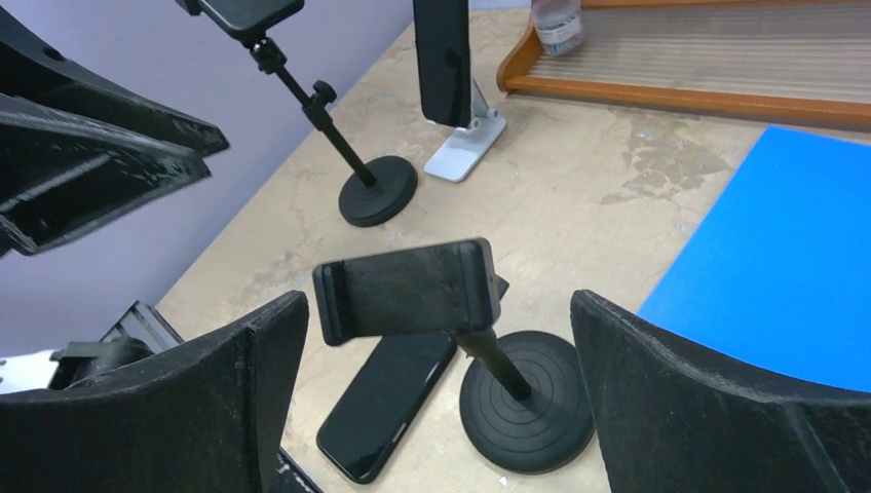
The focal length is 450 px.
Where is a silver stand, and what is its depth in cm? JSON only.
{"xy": [469, 141], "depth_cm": 56.2}
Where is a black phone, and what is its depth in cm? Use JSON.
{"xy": [361, 431], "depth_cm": 39.4}
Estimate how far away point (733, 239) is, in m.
0.36
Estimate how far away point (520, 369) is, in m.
0.36
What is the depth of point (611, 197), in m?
0.44
